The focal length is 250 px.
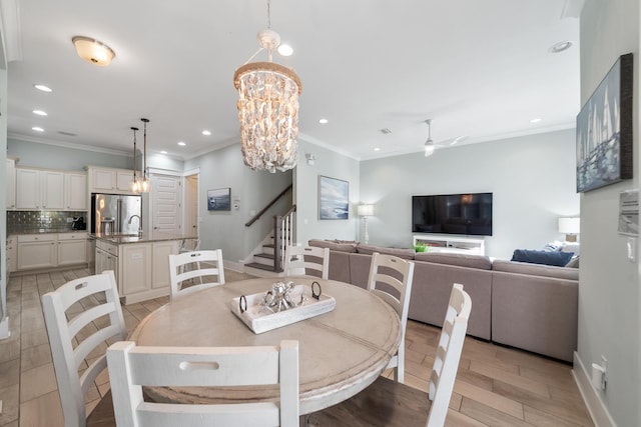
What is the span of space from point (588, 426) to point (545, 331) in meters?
0.76

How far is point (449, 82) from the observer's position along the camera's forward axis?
300 cm

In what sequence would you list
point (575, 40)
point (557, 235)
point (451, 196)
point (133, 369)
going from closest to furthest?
point (133, 369)
point (575, 40)
point (557, 235)
point (451, 196)

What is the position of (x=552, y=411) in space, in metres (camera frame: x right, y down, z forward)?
(1.48, 1.26, 1.60)

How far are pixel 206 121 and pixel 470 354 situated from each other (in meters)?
4.73

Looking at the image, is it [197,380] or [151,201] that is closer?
[197,380]

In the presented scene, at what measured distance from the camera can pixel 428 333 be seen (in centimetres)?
257

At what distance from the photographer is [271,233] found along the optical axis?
5.76 metres

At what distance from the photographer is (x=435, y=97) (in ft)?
11.1

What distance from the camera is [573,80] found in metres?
2.99

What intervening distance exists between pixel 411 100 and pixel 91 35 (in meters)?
3.51

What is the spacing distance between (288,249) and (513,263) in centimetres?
211

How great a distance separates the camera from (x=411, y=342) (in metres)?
2.39

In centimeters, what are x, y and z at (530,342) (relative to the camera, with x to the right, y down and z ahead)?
(183, 113, 219)

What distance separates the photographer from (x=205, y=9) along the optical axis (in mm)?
1930

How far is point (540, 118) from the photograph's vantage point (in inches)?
162

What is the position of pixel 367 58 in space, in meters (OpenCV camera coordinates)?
(0.47, -1.57, 2.54)

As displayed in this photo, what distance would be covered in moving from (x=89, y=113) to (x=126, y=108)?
0.74 meters

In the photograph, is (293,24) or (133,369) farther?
(293,24)

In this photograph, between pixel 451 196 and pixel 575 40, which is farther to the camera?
pixel 451 196

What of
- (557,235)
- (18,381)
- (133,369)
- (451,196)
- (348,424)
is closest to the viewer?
(133,369)

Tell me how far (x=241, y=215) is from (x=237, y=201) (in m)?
0.32

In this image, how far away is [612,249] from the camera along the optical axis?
4.46 feet
